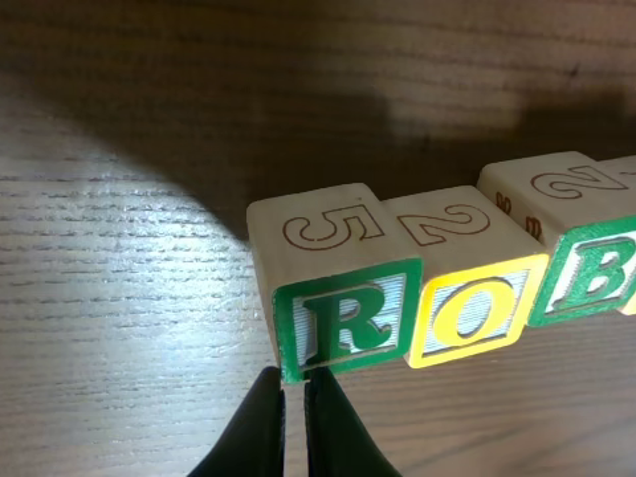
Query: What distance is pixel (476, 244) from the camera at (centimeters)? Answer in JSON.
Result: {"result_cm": 9.2}
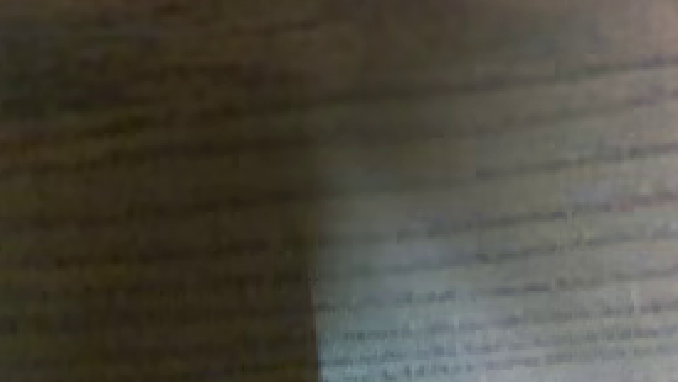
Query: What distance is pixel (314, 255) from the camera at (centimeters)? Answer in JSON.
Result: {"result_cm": 9.4}
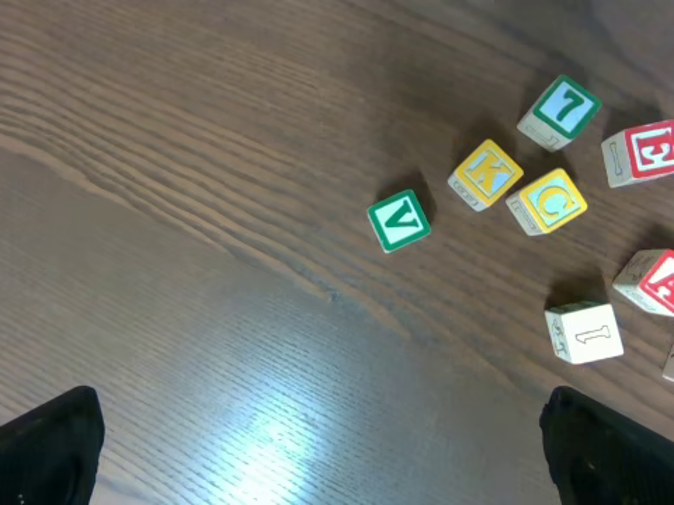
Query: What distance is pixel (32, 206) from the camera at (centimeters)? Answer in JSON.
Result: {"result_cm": 33.3}
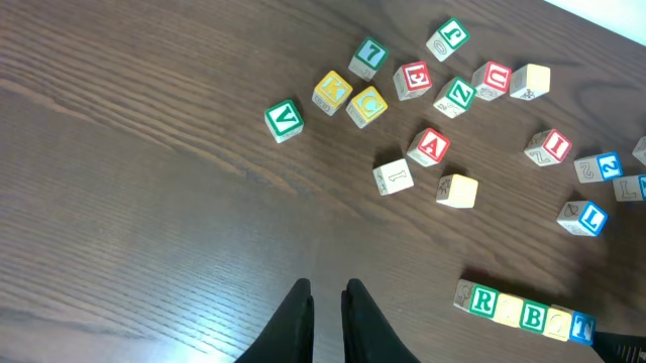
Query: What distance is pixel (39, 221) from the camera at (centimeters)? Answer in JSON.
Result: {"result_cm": 31.5}
